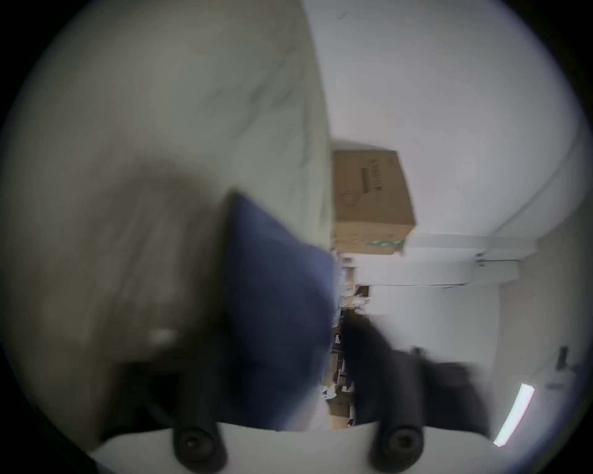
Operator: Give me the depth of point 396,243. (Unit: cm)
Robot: 107.9 centimetres
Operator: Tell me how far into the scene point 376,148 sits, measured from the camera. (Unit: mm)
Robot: 1082 millimetres
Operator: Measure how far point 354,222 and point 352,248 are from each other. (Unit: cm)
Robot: 41.7 centimetres
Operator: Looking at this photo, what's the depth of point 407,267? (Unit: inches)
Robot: 117.0 inches
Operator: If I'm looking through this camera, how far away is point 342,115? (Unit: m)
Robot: 0.890 metres
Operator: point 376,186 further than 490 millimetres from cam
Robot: yes
